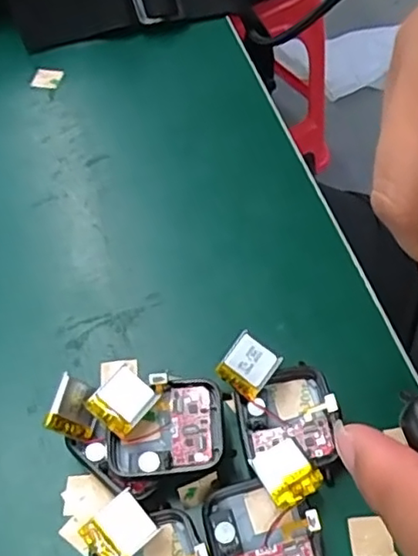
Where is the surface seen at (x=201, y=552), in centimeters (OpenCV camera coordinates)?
(-0.3, 9.4, 20.2)

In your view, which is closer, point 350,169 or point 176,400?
point 176,400

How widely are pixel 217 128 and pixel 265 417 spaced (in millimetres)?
176

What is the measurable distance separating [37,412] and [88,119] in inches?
6.93

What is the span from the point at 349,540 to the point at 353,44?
158.4cm

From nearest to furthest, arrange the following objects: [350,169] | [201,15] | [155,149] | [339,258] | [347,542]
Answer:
[347,542]
[339,258]
[155,149]
[201,15]
[350,169]

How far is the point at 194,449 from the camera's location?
219mm

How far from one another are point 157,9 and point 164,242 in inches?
6.78

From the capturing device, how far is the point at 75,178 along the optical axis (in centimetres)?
32.9

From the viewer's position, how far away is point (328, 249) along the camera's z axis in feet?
0.976

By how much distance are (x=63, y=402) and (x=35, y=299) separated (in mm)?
74

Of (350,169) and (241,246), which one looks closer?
(241,246)

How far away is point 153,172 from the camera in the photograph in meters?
0.327

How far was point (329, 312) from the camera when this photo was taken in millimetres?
274

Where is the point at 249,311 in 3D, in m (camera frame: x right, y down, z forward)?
(0.018, 0.015, 0.275)

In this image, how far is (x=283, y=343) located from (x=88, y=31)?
0.245m

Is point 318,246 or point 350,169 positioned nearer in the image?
point 318,246

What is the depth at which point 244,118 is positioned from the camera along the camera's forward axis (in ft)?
1.135

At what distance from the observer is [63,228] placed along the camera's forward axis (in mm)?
308

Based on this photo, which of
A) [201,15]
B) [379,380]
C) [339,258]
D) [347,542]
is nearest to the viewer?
[347,542]

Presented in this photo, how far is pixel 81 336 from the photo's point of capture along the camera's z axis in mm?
271

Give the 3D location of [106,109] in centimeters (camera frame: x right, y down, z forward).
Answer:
(-5.7, -9.3, 35.6)

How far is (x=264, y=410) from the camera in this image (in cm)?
23.5
